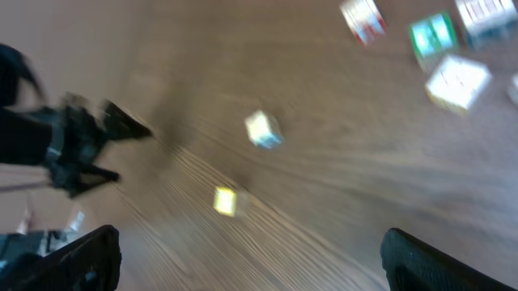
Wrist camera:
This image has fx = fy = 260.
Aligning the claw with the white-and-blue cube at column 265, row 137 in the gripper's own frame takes 0.01 metres right and 0.05 metres down.
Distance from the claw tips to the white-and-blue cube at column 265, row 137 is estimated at 0.23 metres.
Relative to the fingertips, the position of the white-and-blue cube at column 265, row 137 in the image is higher.
